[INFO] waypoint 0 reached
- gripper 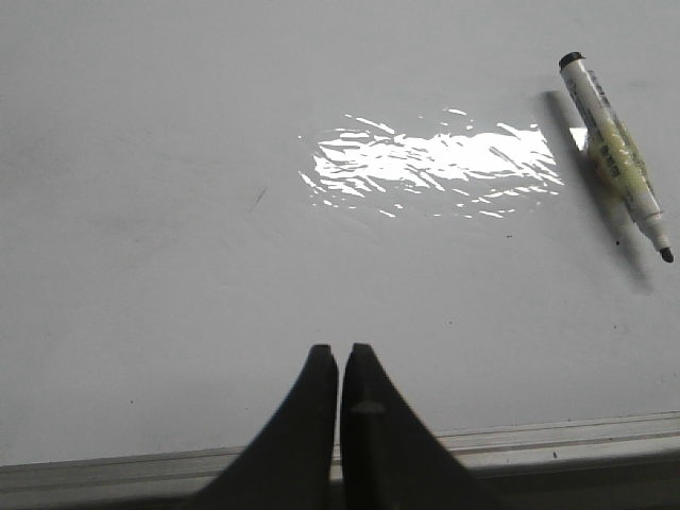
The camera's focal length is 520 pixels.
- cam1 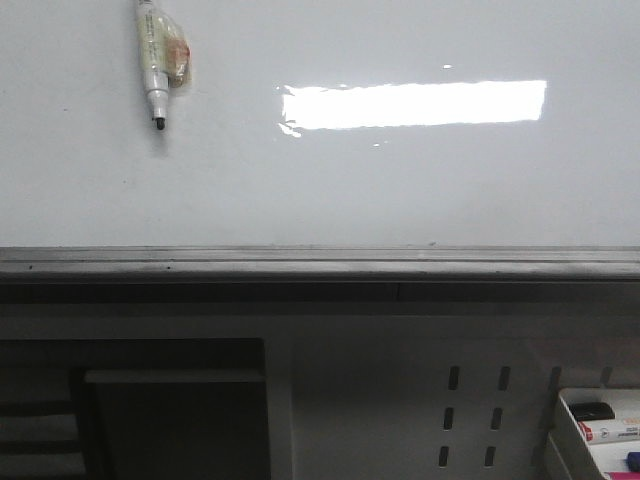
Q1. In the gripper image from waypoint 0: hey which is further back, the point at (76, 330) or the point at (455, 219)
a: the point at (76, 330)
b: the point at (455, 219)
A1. b

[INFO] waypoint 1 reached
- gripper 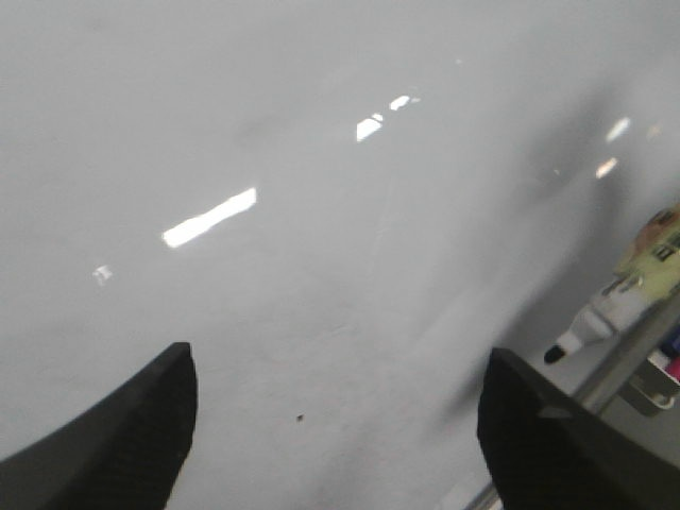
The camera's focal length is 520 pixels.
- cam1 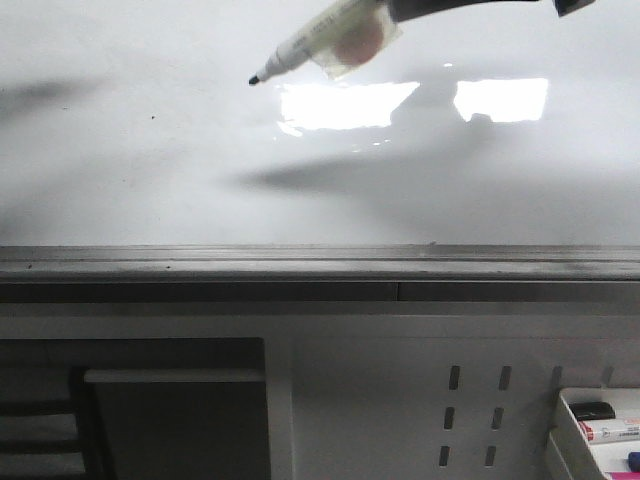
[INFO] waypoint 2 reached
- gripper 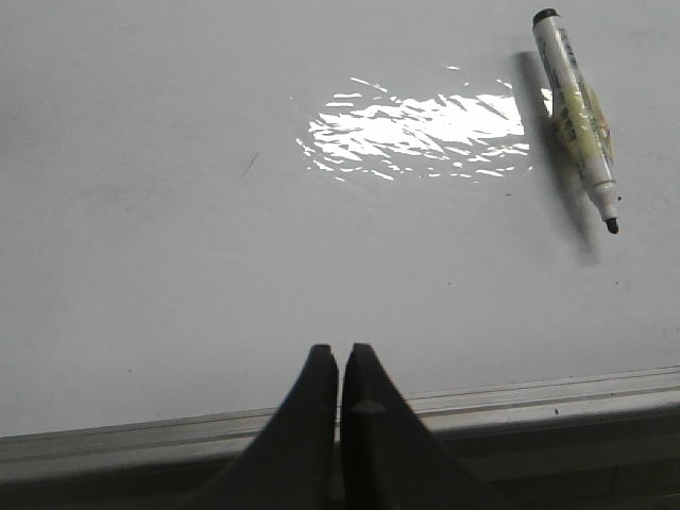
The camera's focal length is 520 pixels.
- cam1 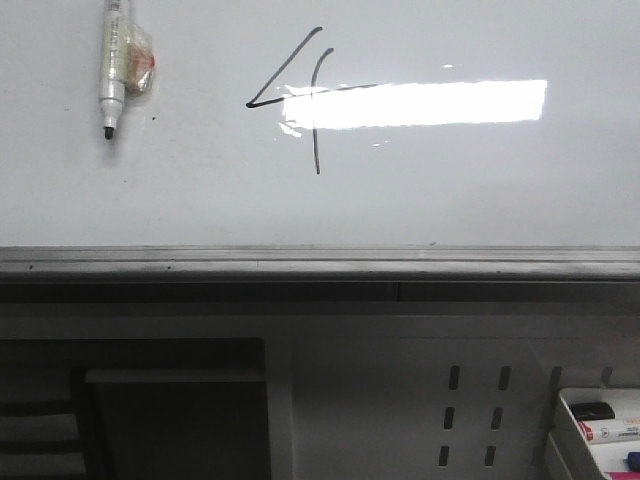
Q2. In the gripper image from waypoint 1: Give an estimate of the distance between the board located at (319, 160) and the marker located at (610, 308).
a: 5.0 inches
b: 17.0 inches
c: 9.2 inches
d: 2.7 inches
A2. a

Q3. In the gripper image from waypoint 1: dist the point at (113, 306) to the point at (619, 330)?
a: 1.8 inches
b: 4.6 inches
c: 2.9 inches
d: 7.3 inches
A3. d

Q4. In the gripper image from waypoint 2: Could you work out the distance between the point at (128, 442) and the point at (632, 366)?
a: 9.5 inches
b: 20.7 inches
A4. a

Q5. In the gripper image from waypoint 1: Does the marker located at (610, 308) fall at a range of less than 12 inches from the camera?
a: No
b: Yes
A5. b

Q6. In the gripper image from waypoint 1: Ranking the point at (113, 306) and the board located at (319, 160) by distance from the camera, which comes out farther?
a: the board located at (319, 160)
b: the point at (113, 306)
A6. a

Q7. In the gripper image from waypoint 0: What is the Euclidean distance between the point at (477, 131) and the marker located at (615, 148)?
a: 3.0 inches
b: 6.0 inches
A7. a

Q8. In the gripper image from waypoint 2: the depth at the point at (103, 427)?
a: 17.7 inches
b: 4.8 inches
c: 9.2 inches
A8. c

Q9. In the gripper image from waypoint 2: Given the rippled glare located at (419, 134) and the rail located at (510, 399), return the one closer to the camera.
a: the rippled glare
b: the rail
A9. b

